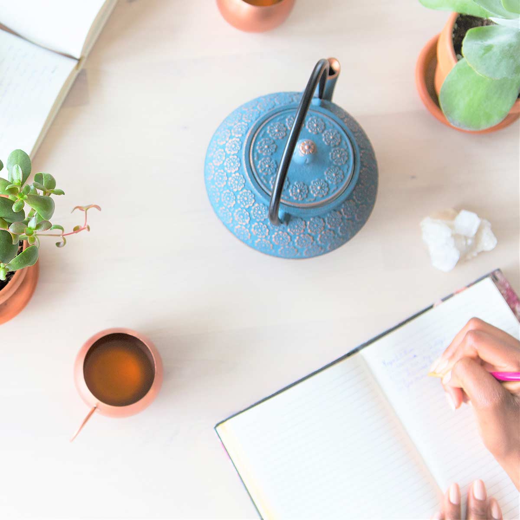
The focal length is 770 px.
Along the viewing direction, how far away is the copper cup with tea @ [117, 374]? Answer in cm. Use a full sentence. The distance between the lens and the copper cup with tea @ [117, 374] is 64.9cm.
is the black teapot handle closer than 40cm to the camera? No
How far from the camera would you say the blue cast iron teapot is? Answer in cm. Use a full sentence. The distance between the camera and the blue cast iron teapot comes out to 59.3cm.
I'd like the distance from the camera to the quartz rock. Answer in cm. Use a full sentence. The distance from the camera to the quartz rock is 69.1cm.
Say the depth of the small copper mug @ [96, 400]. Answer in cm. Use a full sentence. Relative to the camera, the small copper mug @ [96, 400] sits at a depth of 61.1cm.
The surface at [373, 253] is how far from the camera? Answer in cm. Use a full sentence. The estimated depth of the surface at [373, 253] from the camera is 70.4cm.
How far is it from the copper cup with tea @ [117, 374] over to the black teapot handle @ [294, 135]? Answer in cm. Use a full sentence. The real-world distance between the copper cup with tea @ [117, 374] and the black teapot handle @ [294, 135] is approximately 25.8cm.
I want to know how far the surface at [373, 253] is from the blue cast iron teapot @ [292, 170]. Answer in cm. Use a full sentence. From the surface at [373, 253] to the blue cast iron teapot @ [292, 170] it is 15.0cm.
